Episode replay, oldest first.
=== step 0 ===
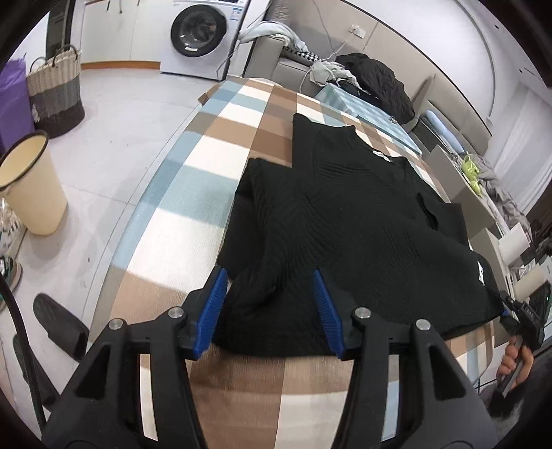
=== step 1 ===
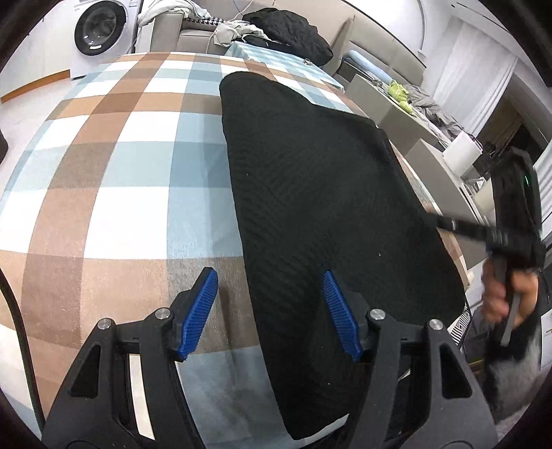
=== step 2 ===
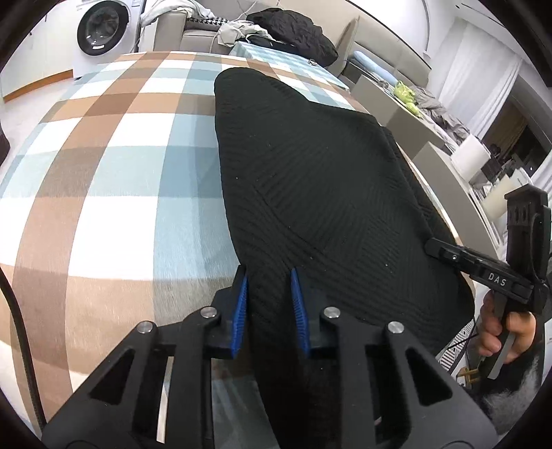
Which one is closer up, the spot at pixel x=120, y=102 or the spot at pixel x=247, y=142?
Comparing the spot at pixel x=120, y=102 with the spot at pixel x=247, y=142, the nearer to the camera is the spot at pixel x=247, y=142.

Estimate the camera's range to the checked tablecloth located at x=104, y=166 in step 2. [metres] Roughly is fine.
The checked tablecloth located at x=104, y=166 in step 2 is at a depth of 0.15 m.

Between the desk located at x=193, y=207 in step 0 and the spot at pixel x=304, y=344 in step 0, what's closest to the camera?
Looking at the desk located at x=193, y=207 in step 0 and the spot at pixel x=304, y=344 in step 0, what sits nearer the lens is the spot at pixel x=304, y=344 in step 0.

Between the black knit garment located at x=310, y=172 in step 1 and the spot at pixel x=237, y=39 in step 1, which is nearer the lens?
Between the spot at pixel x=237, y=39 in step 1 and the black knit garment located at x=310, y=172 in step 1, the one closer to the camera is the black knit garment located at x=310, y=172 in step 1.

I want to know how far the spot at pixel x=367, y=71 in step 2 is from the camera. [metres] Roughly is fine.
Along the camera's viewing axis, the spot at pixel x=367, y=71 in step 2 is 2.02 m out.

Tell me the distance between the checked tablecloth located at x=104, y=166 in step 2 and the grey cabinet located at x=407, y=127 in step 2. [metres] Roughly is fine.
Measured in 3D, the distance from the checked tablecloth located at x=104, y=166 in step 2 to the grey cabinet located at x=407, y=127 in step 2 is 1.06 m.

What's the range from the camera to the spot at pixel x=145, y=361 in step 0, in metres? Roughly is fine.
The distance between the lens and the spot at pixel x=145, y=361 in step 0 is 0.11 m.

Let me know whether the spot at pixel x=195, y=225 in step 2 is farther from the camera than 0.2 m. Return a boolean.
False

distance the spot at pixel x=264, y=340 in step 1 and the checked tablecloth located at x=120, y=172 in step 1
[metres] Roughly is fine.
The segment joining the spot at pixel x=264, y=340 in step 1 and the checked tablecloth located at x=120, y=172 in step 1 has a length of 0.19 m.

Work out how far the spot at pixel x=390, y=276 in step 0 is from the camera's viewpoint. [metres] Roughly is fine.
The distance from the camera to the spot at pixel x=390, y=276 in step 0 is 0.21 m.

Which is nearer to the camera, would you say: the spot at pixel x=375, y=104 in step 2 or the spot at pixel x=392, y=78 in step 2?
The nearer to the camera, of the spot at pixel x=375, y=104 in step 2 and the spot at pixel x=392, y=78 in step 2, is the spot at pixel x=375, y=104 in step 2.

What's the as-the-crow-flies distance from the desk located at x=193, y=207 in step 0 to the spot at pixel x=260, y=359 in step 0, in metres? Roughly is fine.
The distance separating the desk located at x=193, y=207 in step 0 and the spot at pixel x=260, y=359 in step 0 is roughly 0.15 m.

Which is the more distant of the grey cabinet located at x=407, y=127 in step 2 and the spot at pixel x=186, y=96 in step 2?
As for the grey cabinet located at x=407, y=127 in step 2 and the spot at pixel x=186, y=96 in step 2, the farther away is the grey cabinet located at x=407, y=127 in step 2.

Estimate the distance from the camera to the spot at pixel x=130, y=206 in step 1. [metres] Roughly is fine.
The range from the camera to the spot at pixel x=130, y=206 in step 1 is 0.15 m.

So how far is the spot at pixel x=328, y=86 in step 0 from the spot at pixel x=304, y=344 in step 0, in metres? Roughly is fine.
In the real scene, the spot at pixel x=328, y=86 in step 0 and the spot at pixel x=304, y=344 in step 0 are separated by 1.70 m, point to point.

